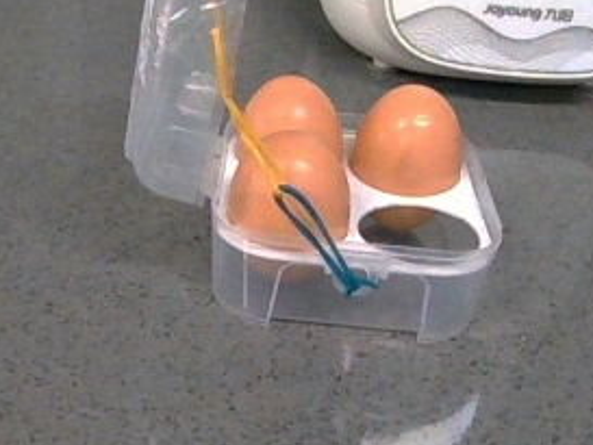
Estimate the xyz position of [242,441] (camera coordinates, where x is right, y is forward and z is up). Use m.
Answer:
(-0.017, 0.262, -0.066)

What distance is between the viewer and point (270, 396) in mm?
280

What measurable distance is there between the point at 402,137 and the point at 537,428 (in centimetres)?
11.5

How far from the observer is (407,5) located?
18.34 inches

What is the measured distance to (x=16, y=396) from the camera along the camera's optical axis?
0.265 m

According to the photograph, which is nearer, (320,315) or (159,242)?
(320,315)

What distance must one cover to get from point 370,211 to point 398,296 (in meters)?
0.037

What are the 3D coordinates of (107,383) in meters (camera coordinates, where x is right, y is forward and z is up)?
(-0.061, 0.275, -0.052)

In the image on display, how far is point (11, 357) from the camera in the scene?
0.280 meters

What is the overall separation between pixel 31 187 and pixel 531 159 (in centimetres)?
24.5

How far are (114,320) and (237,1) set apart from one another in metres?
0.122

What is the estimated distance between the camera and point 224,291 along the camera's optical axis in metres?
0.313

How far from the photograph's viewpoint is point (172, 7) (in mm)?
248

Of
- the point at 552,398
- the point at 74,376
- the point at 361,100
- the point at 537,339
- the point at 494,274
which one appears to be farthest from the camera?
the point at 361,100

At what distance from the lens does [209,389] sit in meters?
0.279

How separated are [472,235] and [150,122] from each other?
12.5cm

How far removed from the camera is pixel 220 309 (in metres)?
0.315

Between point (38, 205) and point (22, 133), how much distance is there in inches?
2.83

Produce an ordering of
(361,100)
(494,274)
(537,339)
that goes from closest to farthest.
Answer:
(537,339) → (494,274) → (361,100)

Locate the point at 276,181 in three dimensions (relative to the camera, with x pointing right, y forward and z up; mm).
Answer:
(-7, 286, 13)

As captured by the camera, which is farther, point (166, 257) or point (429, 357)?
point (166, 257)

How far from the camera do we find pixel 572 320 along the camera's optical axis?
337 millimetres

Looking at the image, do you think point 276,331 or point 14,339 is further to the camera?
point 276,331
